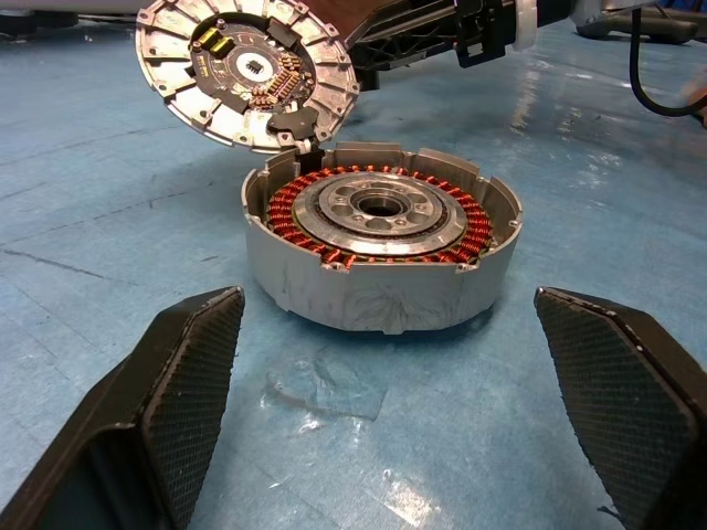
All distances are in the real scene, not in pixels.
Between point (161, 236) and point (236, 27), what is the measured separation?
0.316 ft

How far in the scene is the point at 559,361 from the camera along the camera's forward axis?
0.309 ft

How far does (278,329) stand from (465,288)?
0.192ft

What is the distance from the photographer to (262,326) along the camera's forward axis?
0.138m

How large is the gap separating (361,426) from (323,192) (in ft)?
0.266

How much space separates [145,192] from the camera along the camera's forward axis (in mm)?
203

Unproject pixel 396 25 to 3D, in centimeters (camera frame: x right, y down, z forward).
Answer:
(2.6, -15.1, 26.9)

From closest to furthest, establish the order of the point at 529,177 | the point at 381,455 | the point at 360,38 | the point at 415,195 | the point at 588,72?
the point at 381,455
the point at 415,195
the point at 529,177
the point at 360,38
the point at 588,72

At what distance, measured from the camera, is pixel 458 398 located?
0.406 ft

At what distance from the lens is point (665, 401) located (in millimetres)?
63

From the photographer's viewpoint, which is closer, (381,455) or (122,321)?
(381,455)

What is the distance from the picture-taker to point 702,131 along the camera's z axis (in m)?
0.342

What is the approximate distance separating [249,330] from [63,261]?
0.259 feet

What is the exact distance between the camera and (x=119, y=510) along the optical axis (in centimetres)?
6.0

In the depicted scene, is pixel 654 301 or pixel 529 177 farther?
pixel 529 177

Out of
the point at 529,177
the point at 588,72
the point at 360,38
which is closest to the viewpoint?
the point at 529,177

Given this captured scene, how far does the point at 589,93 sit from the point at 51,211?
44.9 cm

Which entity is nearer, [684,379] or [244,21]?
[684,379]

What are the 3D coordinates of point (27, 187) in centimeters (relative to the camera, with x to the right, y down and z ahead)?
(-15.2, -3.8, 20.0)

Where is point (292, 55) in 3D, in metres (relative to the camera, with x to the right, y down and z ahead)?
(-0.027, -0.095, 0.192)

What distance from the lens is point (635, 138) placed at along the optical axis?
1.042 feet

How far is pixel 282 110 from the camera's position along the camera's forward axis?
182mm
